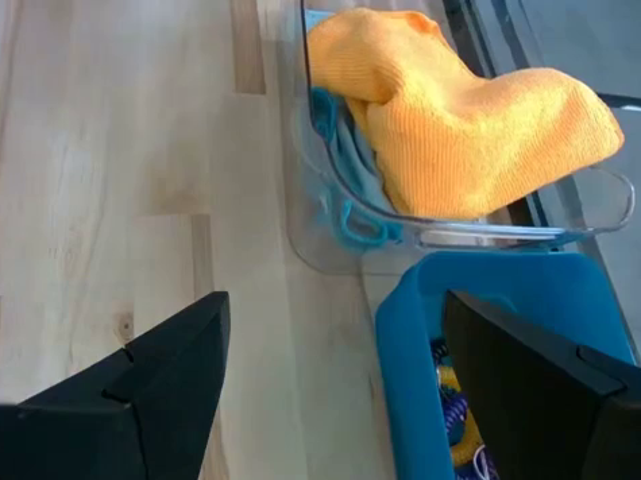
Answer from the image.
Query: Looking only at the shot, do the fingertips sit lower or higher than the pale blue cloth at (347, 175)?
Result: The fingertips are lower in the shot.
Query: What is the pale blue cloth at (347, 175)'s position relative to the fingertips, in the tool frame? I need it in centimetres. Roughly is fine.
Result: 1 cm right, 0 cm up and 14 cm forward.
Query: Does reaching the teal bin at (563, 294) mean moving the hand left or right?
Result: Going by the photo, right.
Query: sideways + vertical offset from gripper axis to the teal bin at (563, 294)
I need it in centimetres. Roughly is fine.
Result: The gripper should go 15 cm right and 7 cm down.
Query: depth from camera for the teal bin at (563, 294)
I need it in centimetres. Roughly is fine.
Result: Somewhere near 27 cm.
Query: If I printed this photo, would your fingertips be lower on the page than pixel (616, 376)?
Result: No.
